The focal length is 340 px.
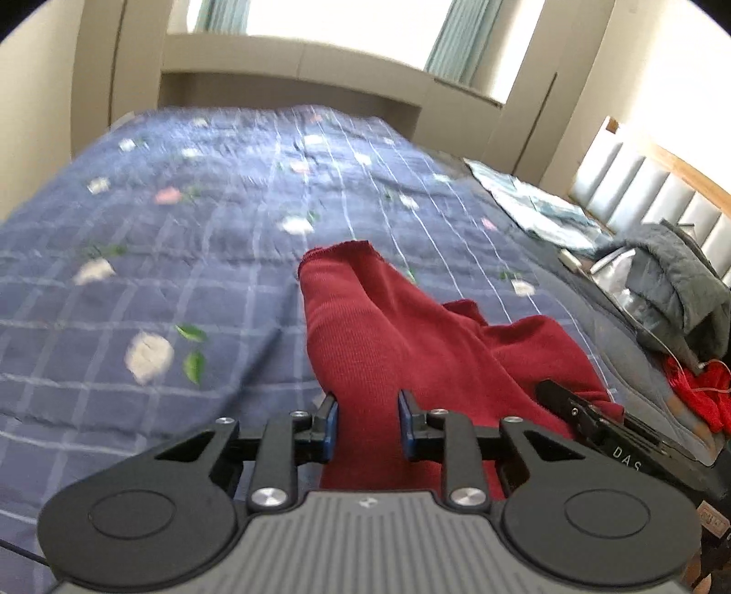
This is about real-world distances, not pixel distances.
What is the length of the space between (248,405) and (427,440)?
19.2 centimetres

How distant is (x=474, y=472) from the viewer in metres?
0.070

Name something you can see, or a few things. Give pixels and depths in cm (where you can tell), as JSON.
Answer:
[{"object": "cable", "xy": [645, 328]}, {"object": "padded headboard", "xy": [654, 197]}, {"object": "blue checked bedspread", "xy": [183, 256], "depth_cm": 35.8}, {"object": "folded pale patterned cloth", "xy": [539, 206], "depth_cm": 105.9}, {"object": "dark red knitted garment", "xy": [393, 338]}, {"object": "grey jacket", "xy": [676, 283]}]

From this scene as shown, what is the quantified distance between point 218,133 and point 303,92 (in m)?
1.029

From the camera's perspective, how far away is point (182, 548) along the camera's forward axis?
0.041m

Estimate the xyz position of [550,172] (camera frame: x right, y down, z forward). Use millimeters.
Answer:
(1230, -983, 1931)

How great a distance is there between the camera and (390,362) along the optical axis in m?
0.166

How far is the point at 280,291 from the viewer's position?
0.360 meters

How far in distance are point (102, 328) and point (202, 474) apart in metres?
0.284

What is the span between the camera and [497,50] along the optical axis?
1.592 meters

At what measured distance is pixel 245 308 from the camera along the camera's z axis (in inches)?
12.85

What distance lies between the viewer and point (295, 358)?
0.302 meters

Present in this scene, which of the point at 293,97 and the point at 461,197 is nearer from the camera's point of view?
the point at 461,197

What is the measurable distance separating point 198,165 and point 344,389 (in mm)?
614

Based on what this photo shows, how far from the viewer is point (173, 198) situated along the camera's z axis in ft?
1.454

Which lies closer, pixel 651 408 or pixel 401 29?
pixel 651 408

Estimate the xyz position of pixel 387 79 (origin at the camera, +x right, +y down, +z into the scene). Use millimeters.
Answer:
(86, -1204, 1422)

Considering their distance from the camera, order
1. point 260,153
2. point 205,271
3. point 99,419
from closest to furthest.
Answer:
point 99,419 → point 205,271 → point 260,153
